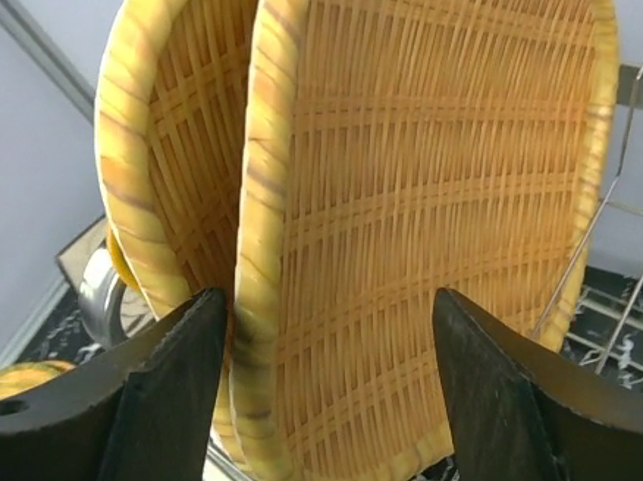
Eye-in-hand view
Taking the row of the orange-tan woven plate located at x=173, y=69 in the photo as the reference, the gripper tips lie below it.
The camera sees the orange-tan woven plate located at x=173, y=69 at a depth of 131 mm.
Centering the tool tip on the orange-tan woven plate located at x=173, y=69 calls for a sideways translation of 35 mm left.
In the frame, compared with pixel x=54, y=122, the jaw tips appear lower.
